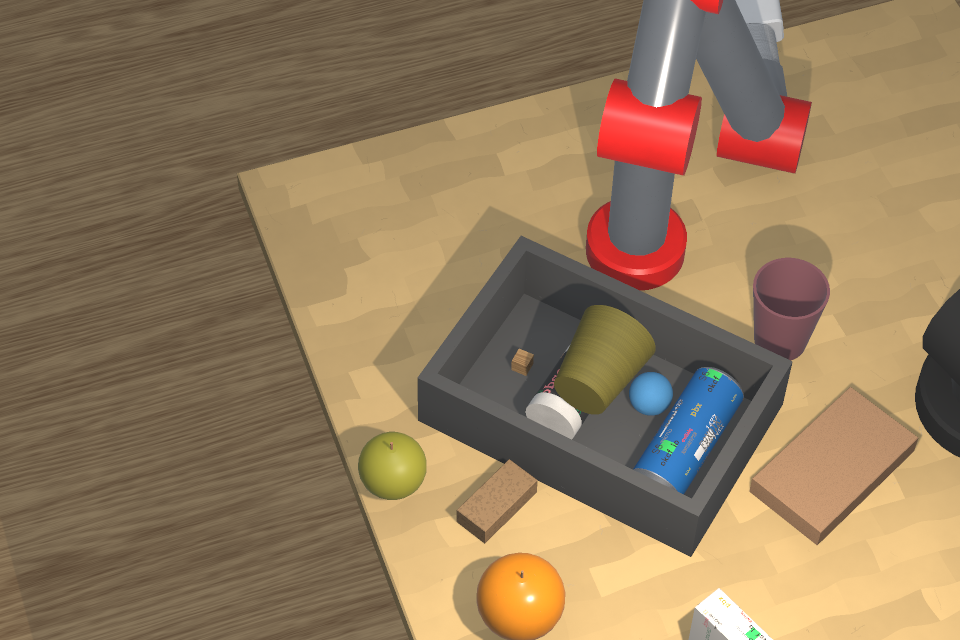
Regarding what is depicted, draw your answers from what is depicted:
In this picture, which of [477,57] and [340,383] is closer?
[340,383]

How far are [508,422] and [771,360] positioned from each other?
26.3cm

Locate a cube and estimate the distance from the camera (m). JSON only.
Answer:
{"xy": [522, 362], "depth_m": 2.134}

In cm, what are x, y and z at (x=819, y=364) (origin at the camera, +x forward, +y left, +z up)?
(216.1, -34.0, -4.5)

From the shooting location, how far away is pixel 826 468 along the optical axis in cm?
205.9

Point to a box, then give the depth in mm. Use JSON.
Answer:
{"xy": [833, 465], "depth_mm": 2061}

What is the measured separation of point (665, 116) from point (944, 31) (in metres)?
0.539

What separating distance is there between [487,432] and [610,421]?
132mm

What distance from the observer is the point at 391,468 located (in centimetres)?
201.8

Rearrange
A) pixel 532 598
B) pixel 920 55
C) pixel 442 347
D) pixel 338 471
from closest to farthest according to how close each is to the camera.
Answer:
pixel 532 598
pixel 442 347
pixel 920 55
pixel 338 471

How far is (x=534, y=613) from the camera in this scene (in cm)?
192.4

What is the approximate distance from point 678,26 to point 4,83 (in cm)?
184.7

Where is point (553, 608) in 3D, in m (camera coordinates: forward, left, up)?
(1.934, -0.066, -0.259)

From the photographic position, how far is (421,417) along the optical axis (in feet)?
6.914

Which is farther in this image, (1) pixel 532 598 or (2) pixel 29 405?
(2) pixel 29 405

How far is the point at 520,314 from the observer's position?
2189 mm

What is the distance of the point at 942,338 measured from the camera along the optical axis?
2.044 m

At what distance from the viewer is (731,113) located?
2.211 metres

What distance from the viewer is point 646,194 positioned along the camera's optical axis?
6.938ft
